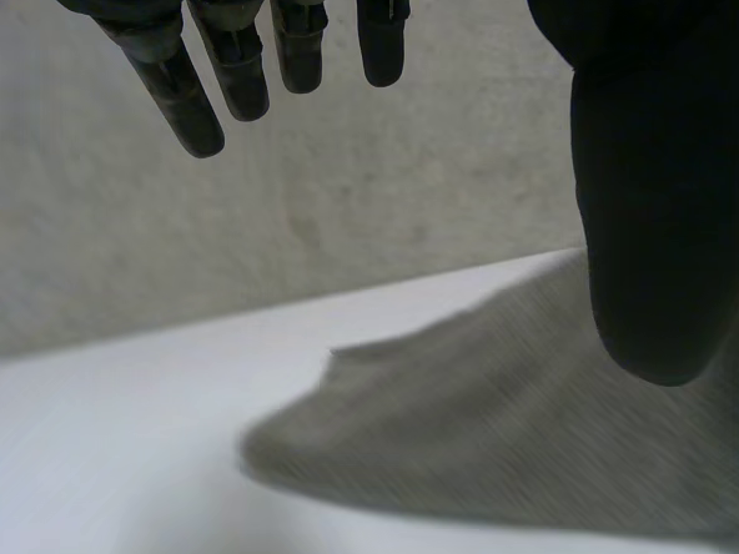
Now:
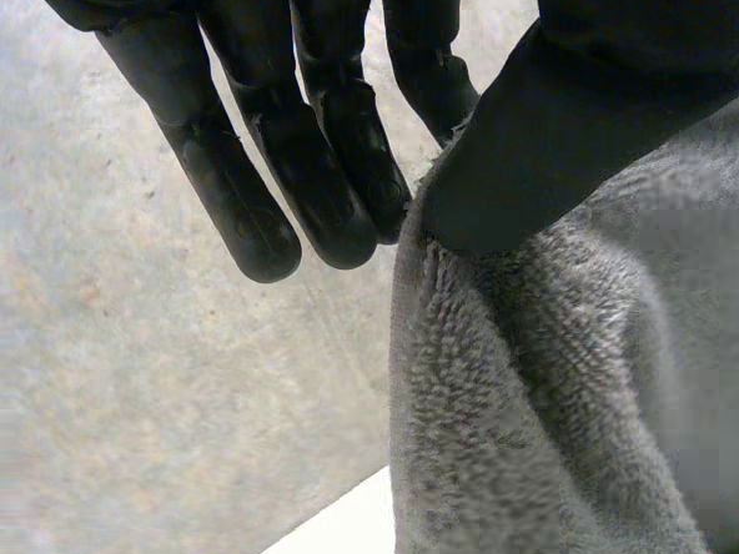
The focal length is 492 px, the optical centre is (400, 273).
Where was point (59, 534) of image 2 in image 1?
out of view
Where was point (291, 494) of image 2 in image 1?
[170, 294]
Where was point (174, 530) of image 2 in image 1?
[33, 280]
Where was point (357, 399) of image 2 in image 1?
[271, 230]
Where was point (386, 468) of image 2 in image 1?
[276, 308]
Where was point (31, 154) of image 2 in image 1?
out of view
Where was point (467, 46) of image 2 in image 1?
out of view
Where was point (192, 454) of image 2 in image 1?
[78, 212]
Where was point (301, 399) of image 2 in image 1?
[213, 205]
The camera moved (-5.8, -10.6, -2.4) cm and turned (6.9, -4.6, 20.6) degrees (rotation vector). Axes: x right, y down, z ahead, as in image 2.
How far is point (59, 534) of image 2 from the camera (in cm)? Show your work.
Match in image 1: out of view, so can't triangulate
Depth by eye ≈ 57.2 cm
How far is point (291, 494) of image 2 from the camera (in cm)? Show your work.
Match in image 1: (170, 294)
Lens distortion: small
Corrected for the turn = (170, 294) rotated by (-6.9, 4.6, -20.6) degrees = (243, 423)
Parallax in y = 423 - 494 = -71 px
Pixels from centre = 423 - 273 = 150 px
Depth = (focal length · move down - pixels from centre · move ahead) / parallax = (492 · (-10.6) - 150 · (-2.4)) / (-71) = (-5215.2 - (-360)) / (-71) = -4855.2 / (-71) = 68.4 cm
